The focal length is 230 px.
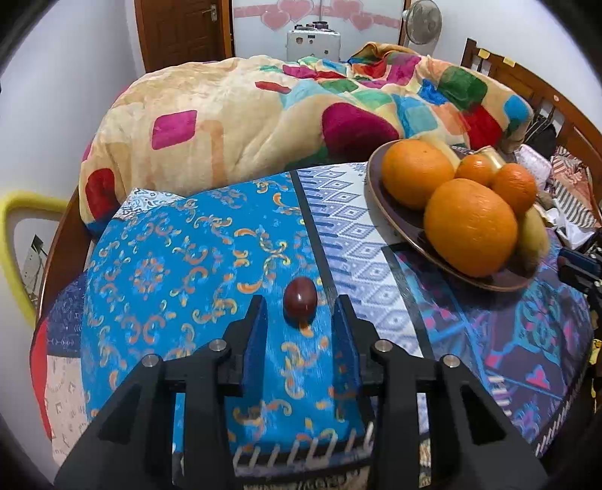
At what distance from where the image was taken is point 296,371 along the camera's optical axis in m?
0.110

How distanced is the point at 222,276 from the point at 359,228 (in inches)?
4.05

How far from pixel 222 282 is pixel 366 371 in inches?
4.15

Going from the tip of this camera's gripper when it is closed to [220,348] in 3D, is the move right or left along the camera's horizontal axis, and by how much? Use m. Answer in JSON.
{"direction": "left", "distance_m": 0.029}

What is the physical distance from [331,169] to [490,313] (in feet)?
0.627

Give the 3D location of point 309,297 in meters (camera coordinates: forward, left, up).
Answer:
(0.124, -0.004, -0.030)

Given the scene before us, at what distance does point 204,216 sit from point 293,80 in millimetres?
575

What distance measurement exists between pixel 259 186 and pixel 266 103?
275 millimetres

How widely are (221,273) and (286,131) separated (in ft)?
0.887

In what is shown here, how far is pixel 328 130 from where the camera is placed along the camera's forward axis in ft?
1.092

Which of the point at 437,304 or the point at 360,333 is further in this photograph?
the point at 437,304

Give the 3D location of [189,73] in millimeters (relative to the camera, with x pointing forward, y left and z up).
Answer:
(452, 310, 467)

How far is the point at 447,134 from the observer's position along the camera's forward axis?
0.409 m

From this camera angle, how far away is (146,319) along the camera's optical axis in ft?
0.410

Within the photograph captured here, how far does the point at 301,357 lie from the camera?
0.116 meters

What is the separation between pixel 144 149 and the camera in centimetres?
33.5

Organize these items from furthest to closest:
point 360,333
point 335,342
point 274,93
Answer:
point 274,93
point 335,342
point 360,333

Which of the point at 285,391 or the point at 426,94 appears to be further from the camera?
the point at 426,94

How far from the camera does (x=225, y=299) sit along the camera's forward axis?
0.443 ft

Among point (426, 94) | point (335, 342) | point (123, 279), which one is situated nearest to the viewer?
point (335, 342)

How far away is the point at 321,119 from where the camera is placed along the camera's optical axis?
1.079 ft

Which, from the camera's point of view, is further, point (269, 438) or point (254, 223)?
point (254, 223)

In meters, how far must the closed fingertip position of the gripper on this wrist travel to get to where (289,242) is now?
0.049

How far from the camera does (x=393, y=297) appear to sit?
136 mm

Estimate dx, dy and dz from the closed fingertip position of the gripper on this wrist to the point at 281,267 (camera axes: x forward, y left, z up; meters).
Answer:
(0.020, 0.013, 0.019)

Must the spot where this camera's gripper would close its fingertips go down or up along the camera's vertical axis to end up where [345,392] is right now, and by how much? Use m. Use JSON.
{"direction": "down", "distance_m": 0.044}

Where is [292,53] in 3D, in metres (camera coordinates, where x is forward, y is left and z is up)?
(1.161, 0.061, 1.264)
